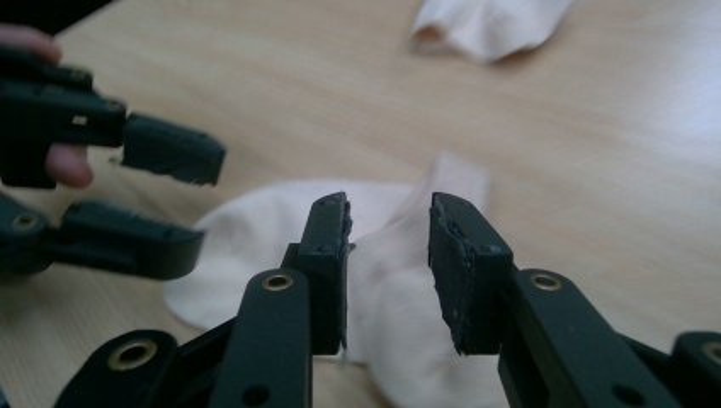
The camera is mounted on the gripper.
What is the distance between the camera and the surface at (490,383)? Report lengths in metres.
About 0.119 m from the camera.
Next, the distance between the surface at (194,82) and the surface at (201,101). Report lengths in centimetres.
roughly 2.5 cm
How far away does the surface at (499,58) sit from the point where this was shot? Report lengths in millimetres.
217 mm, roughly.
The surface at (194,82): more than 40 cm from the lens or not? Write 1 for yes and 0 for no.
0
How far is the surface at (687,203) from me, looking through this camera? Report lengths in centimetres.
14.7 cm or so.
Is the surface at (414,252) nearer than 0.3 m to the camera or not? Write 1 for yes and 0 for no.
1
